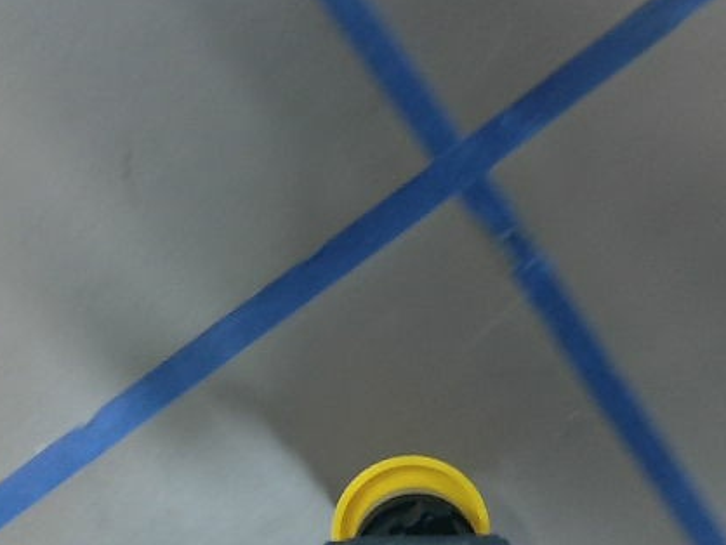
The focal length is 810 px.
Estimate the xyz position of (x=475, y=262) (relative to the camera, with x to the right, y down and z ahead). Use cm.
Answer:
(3.0, -0.3, 21.9)

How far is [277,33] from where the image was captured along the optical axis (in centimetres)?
21.4

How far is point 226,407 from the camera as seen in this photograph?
21.8 centimetres

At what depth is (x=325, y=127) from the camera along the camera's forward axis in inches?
8.48

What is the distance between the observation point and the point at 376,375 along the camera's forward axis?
0.219 meters

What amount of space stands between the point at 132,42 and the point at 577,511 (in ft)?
0.572

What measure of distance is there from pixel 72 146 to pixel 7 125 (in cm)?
1.7

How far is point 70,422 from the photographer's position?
0.216 m

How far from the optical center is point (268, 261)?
216 mm

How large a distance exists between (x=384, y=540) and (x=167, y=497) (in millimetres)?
82

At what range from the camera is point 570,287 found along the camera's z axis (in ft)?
0.721

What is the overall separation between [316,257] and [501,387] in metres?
0.062

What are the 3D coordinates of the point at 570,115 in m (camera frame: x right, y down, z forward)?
(0.055, -0.042, 0.218)

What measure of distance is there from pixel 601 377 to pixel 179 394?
0.116 m

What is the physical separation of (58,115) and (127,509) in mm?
107

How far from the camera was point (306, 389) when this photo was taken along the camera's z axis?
0.218 m

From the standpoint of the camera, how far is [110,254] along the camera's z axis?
21.5cm

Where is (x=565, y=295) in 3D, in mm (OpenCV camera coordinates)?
(55, 6, 220)
